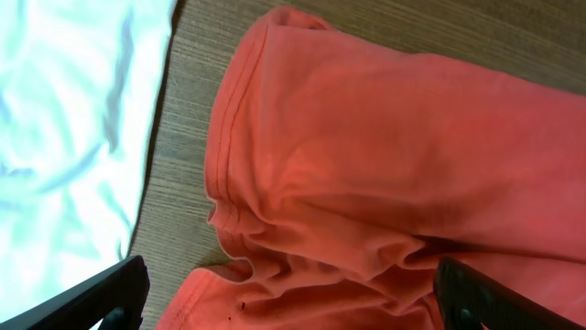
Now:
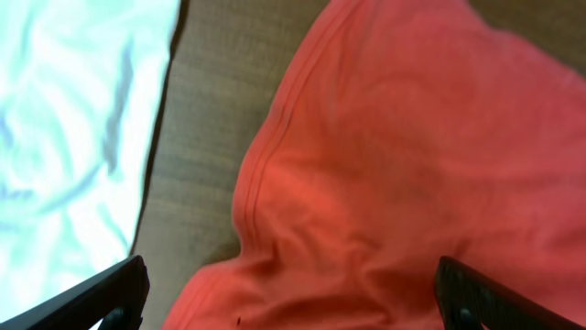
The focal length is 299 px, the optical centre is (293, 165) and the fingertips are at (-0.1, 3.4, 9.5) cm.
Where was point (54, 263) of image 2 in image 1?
[56, 243]
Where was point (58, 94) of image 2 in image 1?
[56, 70]
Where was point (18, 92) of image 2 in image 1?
[15, 67]
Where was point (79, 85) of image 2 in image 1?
[78, 60]
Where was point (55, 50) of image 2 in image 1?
[52, 23]
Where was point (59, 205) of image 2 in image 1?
[60, 184]
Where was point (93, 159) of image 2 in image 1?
[94, 136]
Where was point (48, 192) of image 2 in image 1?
[48, 171]
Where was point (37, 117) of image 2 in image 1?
[35, 94]
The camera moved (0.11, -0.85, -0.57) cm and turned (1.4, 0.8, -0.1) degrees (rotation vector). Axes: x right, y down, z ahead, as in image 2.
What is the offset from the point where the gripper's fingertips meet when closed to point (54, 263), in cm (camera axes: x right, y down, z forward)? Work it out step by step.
Same point in image 1: (56, 243)
Lens distortion: small
With the camera's turn undone = (56, 243) rotated by (-1.4, -0.8, 0.1) degrees = (47, 251)
Shift in y = 251 - 263 = -12 px
Pixels from centre = 251 - 165 = 86 px
Depth = (focal length * move down - pixels from centre * move ahead) / shift = (299 * (-0.85) - 86 * (-0.57)) / (-12) = (-254.15 - (-49.02)) / (-12) = -205.13 / (-12) = 17.1 cm
Right of the camera: about -13.9 cm
Down from the camera: about 5.7 cm
From the fingertips = (right, down, depth) - fingertips = (-13.9, 5.7, 17.1) - (-0.1, 3.4, 9.5) = (-13.8, 2.3, 7.6) cm
Between the fingers? no
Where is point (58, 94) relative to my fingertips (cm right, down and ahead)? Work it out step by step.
Same point in image 1: (56, 70)
Lens distortion: small, but the parallax is too slight for a reliable depth
Depth by eye: about 16.2 cm
Right of the camera: about -13.0 cm
Down from the camera: about -3.9 cm
From the fingertips = (right, down, depth) - fingertips = (-13.0, -3.9, 16.2) - (-0.1, 3.4, 9.5) = (-12.9, -7.3, 6.7) cm
Between the fingers? no
